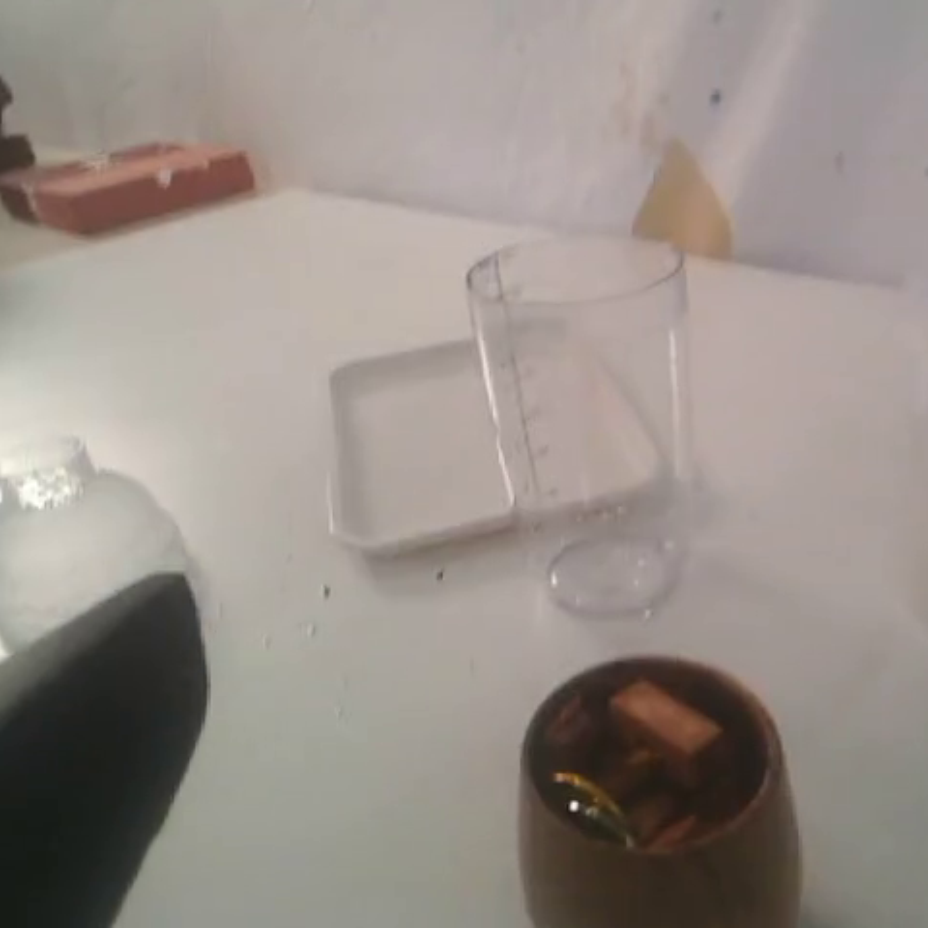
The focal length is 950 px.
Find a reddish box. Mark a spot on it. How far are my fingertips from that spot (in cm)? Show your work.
Where the fingertips would meet: pixel (593, 688), depth ≈ 12.0 cm
Reddish box: pixel (130, 184), depth ≈ 117.1 cm
Ahead = object depth − fingertip depth = 117.1 − 12.0 = 105.1 cm
Right of the fingertips ≈ -55.0 cm
Down from the fingertips ≈ -32.2 cm
Straight-line distance = √(ahead² + right² + down²) = √(105.1² + (-55.0)² + (-32.2)²) = 122.9 cm
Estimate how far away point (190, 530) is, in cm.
53.8
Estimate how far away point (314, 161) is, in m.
1.169
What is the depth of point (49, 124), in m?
1.622
